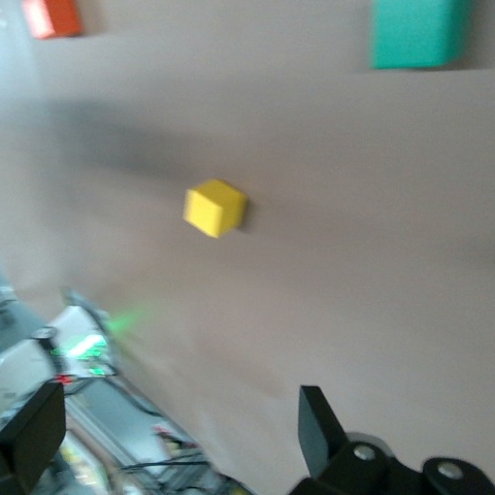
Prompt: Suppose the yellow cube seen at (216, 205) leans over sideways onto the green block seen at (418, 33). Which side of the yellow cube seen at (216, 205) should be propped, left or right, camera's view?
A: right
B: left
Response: A

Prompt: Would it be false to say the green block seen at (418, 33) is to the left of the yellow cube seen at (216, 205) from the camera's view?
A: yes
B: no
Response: A

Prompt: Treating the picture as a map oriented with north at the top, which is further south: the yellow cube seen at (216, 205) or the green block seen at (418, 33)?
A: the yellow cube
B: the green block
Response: A

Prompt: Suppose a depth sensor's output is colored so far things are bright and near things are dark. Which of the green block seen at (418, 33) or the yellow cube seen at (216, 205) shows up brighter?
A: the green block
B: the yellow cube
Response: B

